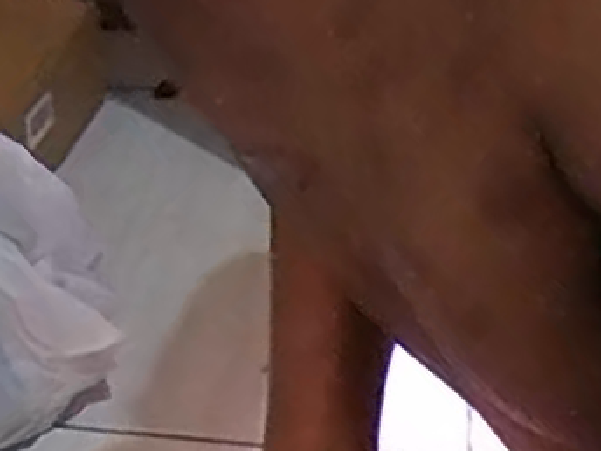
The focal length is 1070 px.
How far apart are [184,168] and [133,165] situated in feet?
0.128

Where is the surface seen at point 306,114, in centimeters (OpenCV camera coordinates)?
(0.1, -2.3, 22.9)

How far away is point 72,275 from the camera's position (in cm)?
58.0

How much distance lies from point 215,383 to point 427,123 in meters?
0.471

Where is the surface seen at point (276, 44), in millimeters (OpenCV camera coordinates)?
(-5, -35, 212)

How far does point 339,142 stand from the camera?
234 millimetres

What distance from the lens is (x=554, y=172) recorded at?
229mm

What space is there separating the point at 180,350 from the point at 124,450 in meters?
0.088

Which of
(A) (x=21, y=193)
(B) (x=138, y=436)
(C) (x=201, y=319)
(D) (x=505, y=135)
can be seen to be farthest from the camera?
(C) (x=201, y=319)

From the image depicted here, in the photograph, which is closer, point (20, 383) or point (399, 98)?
point (399, 98)

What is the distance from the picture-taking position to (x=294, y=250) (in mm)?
393

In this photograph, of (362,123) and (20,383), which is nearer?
(362,123)

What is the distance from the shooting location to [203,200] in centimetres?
80.5

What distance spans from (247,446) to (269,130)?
415 mm

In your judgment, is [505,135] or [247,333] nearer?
[505,135]

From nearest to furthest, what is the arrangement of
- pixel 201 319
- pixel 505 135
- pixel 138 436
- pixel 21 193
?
pixel 505 135 → pixel 21 193 → pixel 138 436 → pixel 201 319

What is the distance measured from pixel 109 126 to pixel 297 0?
26.26 inches

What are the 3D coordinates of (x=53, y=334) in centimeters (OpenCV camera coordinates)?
(-13.7, 6.0, 58.1)

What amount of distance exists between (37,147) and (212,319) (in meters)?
0.192

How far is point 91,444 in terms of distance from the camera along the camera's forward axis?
617 mm

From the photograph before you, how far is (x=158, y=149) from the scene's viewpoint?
0.828 metres

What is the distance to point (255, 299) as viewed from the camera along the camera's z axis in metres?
0.724

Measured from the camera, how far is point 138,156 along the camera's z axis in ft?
2.681
